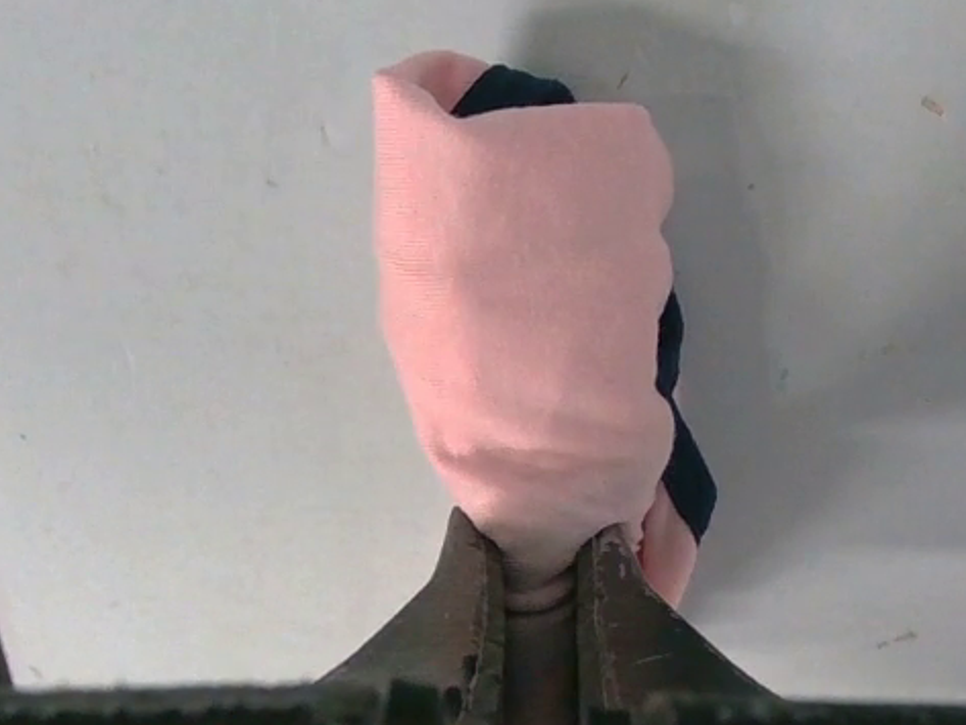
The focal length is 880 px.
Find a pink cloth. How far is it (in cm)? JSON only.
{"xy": [521, 195], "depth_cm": 11.1}
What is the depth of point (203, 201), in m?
0.13
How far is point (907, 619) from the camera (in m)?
0.18
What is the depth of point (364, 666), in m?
0.08
